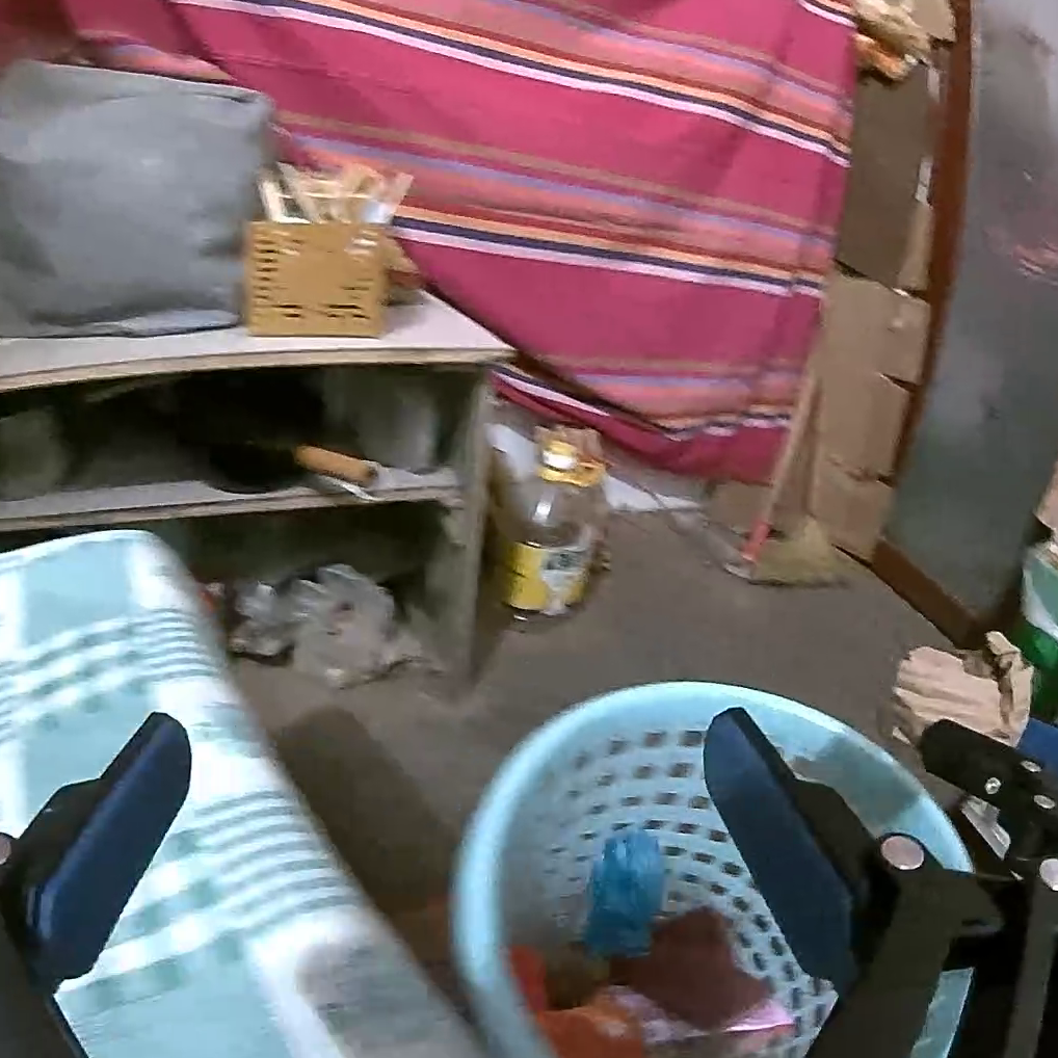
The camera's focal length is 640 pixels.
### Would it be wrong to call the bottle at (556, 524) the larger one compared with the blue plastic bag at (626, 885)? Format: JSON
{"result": "no"}

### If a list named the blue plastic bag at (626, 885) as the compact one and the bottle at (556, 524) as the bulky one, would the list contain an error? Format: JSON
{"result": "no"}

